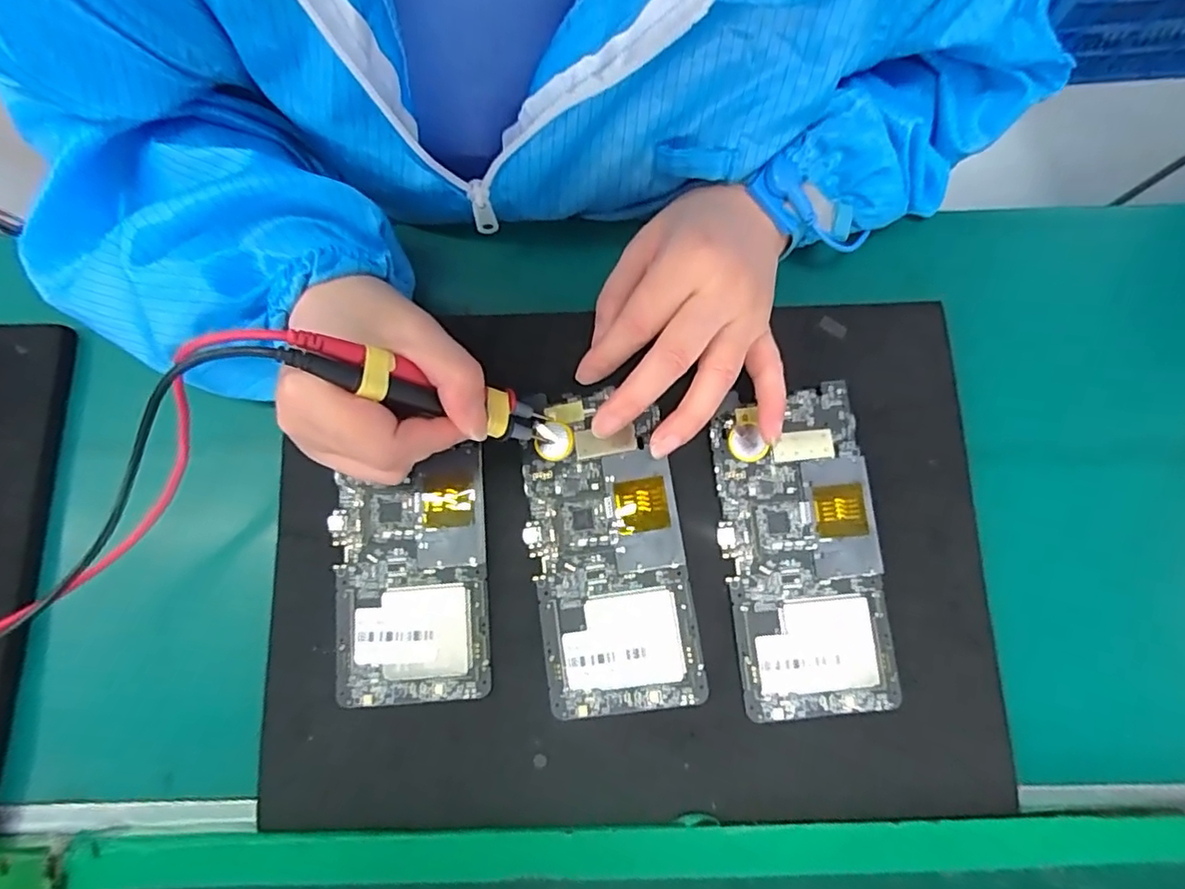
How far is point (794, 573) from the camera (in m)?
0.290
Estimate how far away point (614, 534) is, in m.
0.284
